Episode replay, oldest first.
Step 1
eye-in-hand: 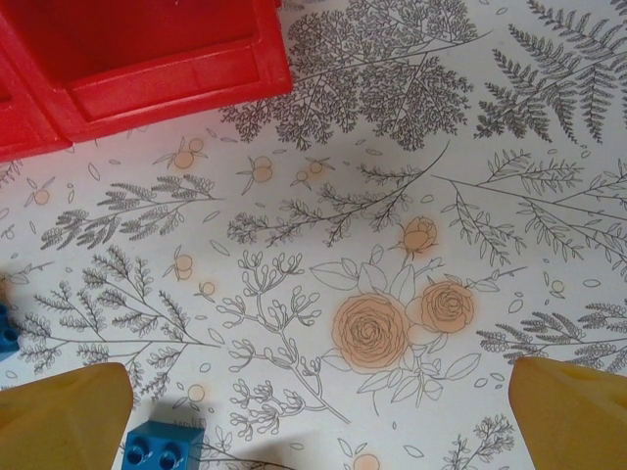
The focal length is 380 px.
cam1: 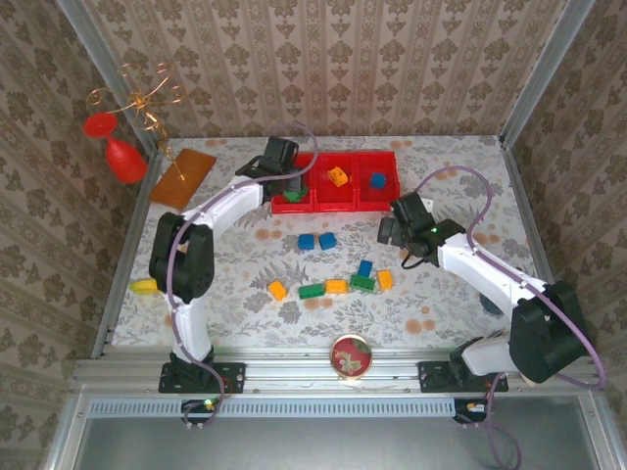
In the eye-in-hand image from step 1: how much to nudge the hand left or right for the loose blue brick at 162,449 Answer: Left by 2.9in
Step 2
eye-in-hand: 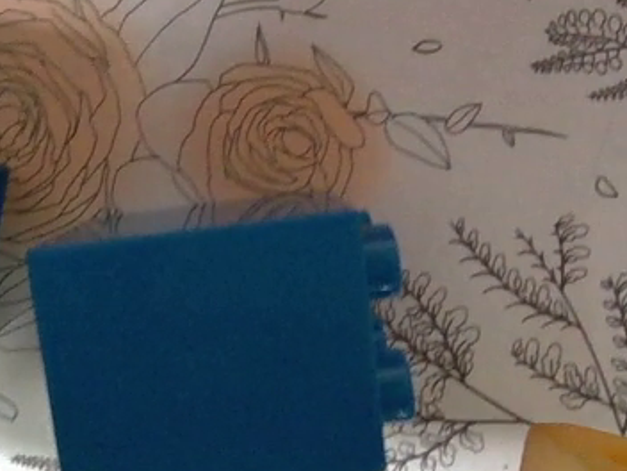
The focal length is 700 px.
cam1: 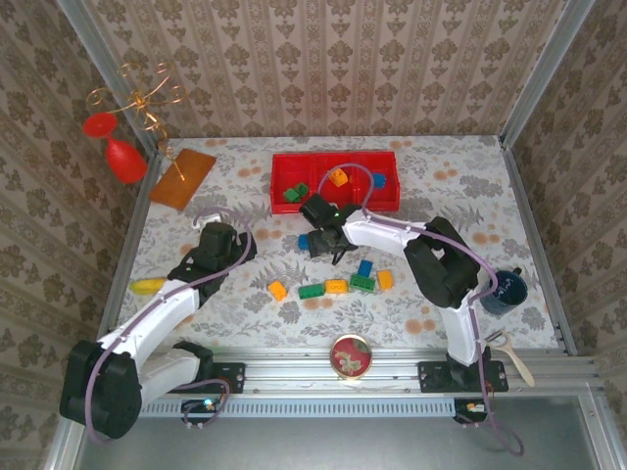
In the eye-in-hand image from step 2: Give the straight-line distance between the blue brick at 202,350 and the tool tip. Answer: Approx. 0.9in
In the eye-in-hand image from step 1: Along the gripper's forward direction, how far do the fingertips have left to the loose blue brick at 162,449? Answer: Approx. 2.0in
